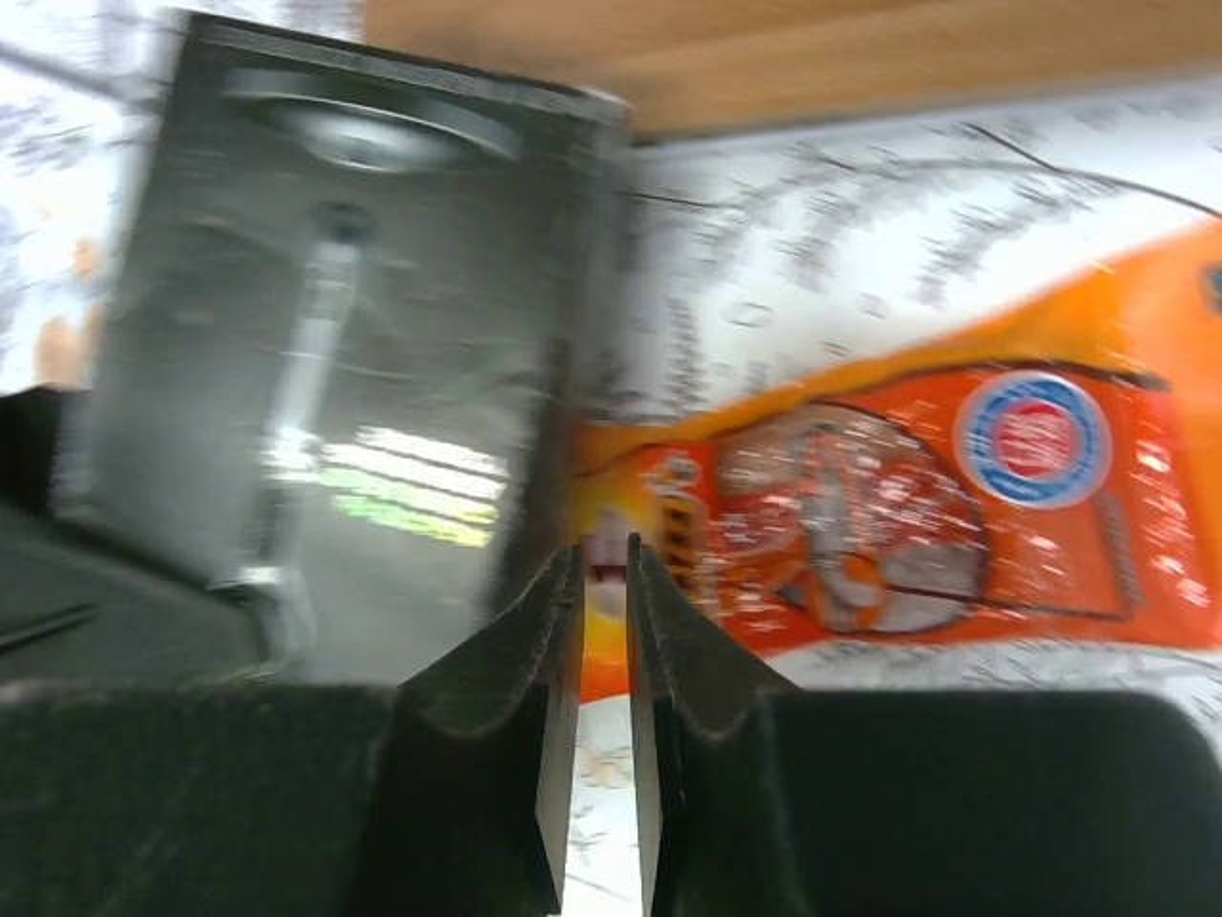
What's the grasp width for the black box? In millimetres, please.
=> Probably around 99 mm.
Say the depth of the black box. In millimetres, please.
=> Roughly 150 mm from the viewpoint.
